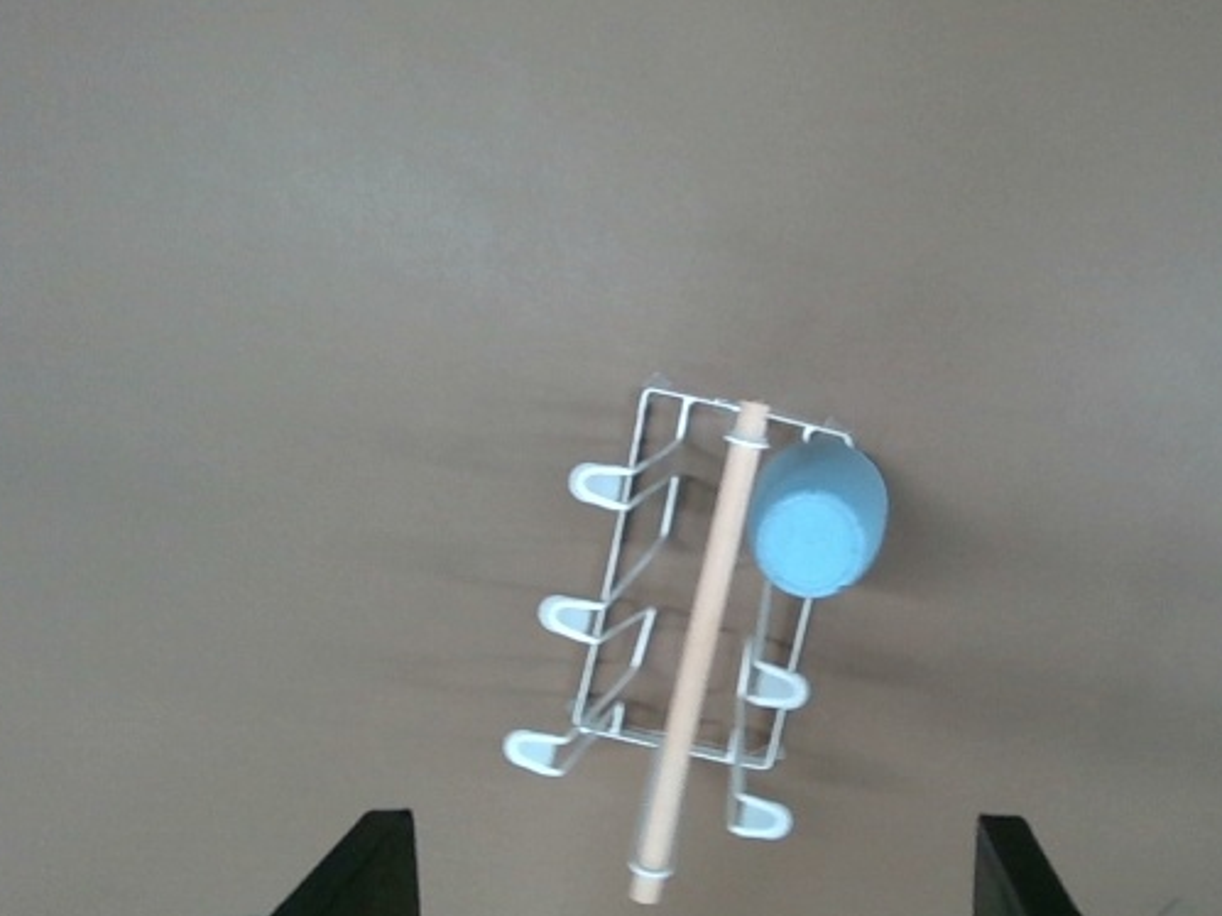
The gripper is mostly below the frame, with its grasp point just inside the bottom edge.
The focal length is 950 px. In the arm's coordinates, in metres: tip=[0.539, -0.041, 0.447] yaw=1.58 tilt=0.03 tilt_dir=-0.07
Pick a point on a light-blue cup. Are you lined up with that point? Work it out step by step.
Light-blue cup: at (821, 495)
Where the gripper would land: (734, 575)
Gap right in the image: about 0.041 m
Gap up in the image: about 0.035 m
Image right, in the arm's axes = (cos(yaw), sin(yaw)) = (cos(1.58), sin(1.58)) = (-0.009, 1.000)
Image up, in the arm's axes = (-sin(yaw), cos(yaw)) = (-1.000, -0.009)
Move = gap right * image right + gap up * image up = 0.041 * (-0.009, 1.000) + 0.035 * (-1.000, -0.009) = (-0.035, 0.041) m
Goal = tip + move = (0.539, -0.041) + (-0.035, 0.041) = (0.504, 0.000) m
Distance to move = sqrt((-0.035)^2 + 0.041^2) = 0.054 m
Lined up (within 0.02 m)? 0.054 >= 0.02, so no
